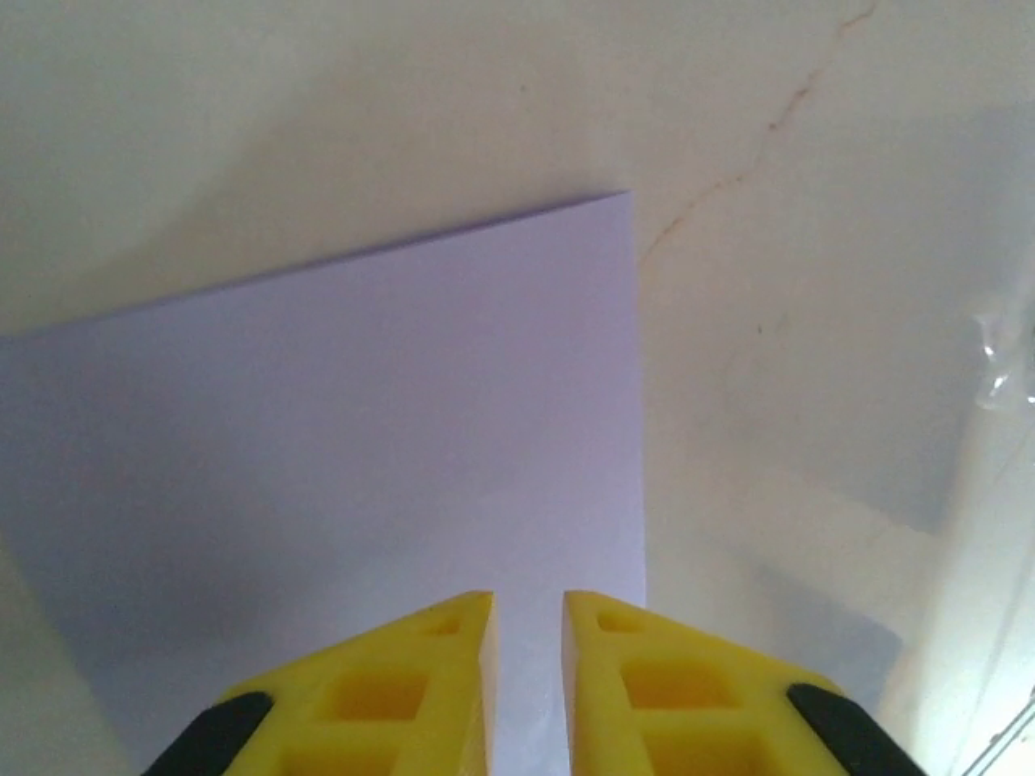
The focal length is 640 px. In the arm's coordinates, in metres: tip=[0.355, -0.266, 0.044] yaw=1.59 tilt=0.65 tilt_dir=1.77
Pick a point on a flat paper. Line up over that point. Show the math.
Flat paper: at (356, 421)
Where the gripper would land: (442, 546)
Error right in the image ≈ -0.013 m
Error up in the image ≈ 0.028 m
Image right, in the arm's axes = (cos(yaw), sin(yaw)) = (cos(1.59), sin(1.59)) = (-0.019, 1.000)
Image up, in the arm's axes = (-sin(yaw), cos(yaw)) = (-1.000, -0.019)
Move = error right × image right + error up × image up = -0.013 × (-0.019, 1.000) + 0.028 × (-1.000, -0.019) = (-0.028, -0.014) m
Target = tip + move = (0.355, -0.266) + (-0.028, -0.014) = (0.327, -0.280) m
Length of the move = √((-0.028)² + (-0.014)²) = 0.031 m
Lined up before moving (within 0.02 m)? 0.031 ≥ 0.02, so no
